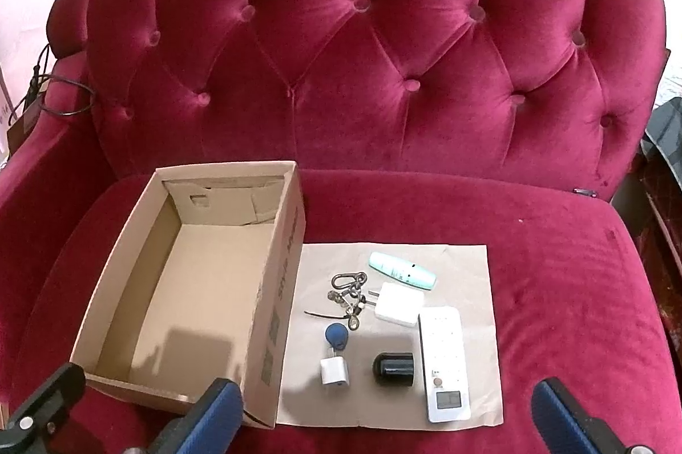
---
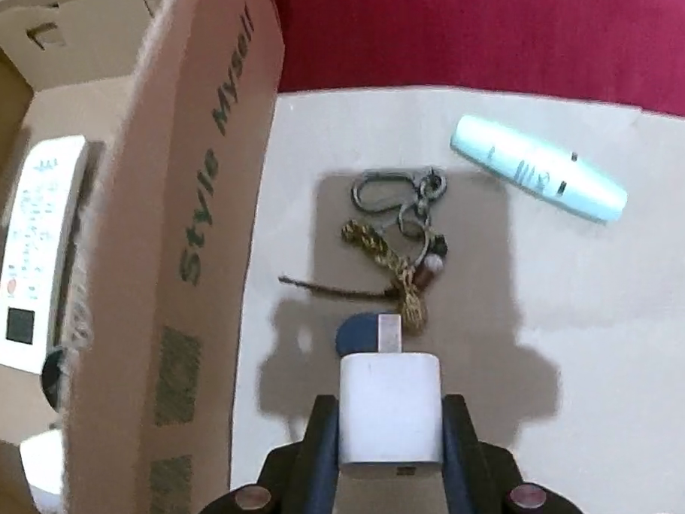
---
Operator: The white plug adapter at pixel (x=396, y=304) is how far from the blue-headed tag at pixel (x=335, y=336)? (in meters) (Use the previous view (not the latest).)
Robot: Approx. 0.082 m
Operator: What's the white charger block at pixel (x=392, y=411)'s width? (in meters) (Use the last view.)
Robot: Approx. 0.025 m
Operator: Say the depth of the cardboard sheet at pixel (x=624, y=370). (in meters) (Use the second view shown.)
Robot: Approx. 0.195 m
